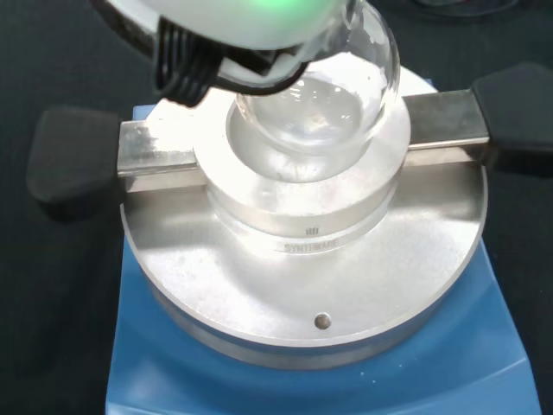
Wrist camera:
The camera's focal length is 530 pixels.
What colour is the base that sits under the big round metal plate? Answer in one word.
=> Blue
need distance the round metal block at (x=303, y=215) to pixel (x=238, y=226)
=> Around 3.0cm.
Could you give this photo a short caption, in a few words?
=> Round glass flask in a metal holder
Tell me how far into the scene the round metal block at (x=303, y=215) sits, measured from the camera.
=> Around 17.7cm.
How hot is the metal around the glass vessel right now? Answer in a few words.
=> Can't tell from the photo
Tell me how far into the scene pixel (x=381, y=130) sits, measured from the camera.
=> Around 18.7cm.
